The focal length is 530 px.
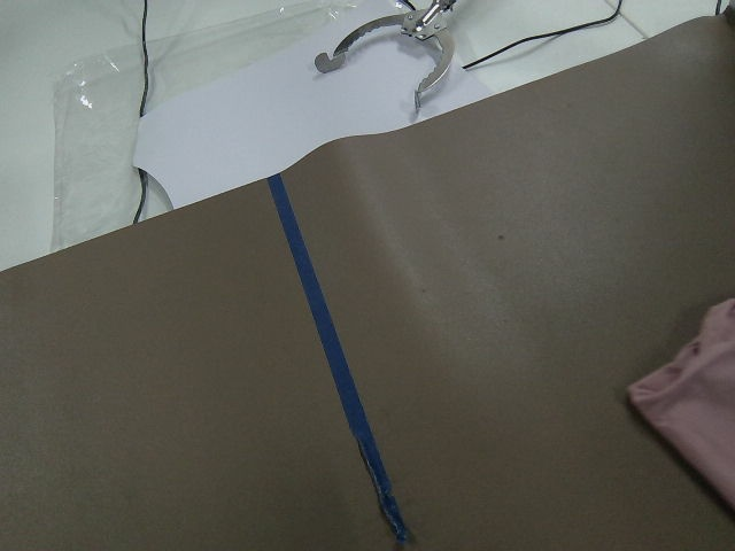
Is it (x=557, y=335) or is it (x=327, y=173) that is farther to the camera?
(x=327, y=173)

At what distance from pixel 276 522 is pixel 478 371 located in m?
0.129

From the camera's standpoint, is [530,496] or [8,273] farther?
[8,273]

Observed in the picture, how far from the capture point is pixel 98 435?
11.81 inches

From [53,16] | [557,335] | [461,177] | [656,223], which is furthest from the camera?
[53,16]

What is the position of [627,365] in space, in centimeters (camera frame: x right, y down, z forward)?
(13.6, 4.6, 28.0)

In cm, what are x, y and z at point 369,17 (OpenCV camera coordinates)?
(0.1, -30.8, 63.1)

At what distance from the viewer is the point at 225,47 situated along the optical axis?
644 mm

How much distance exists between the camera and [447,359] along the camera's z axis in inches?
11.61

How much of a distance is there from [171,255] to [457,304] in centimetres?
19.2

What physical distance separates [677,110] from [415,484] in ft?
0.999

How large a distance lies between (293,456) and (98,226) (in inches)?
14.18

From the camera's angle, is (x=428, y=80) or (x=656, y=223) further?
(x=428, y=80)

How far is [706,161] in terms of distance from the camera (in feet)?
1.113

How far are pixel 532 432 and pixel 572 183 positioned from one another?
16.6 centimetres

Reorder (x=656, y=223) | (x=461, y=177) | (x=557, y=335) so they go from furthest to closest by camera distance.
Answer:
(x=461, y=177), (x=656, y=223), (x=557, y=335)

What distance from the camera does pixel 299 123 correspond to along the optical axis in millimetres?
553

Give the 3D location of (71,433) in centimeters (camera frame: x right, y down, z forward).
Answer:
(-16.8, 8.8, 30.3)

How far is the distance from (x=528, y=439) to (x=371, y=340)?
99 millimetres

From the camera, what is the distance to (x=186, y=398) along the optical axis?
0.304 m

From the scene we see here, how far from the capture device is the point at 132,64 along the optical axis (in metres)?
0.647

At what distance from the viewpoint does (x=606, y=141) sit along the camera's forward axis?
0.359m

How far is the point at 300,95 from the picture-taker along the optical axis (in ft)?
1.887
